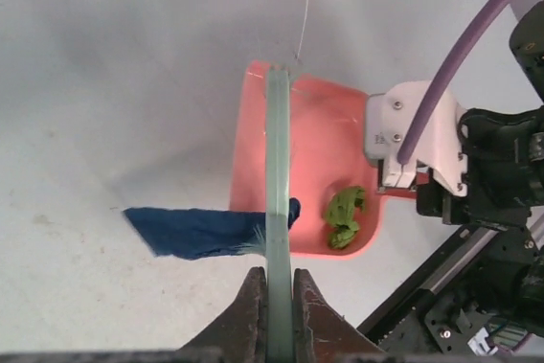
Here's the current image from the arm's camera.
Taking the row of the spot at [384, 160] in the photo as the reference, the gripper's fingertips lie below it.
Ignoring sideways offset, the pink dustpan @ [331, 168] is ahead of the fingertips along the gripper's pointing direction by 17.9 cm.
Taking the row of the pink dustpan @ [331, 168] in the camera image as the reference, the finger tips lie below it.
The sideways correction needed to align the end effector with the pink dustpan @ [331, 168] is 3.7 cm to the right.
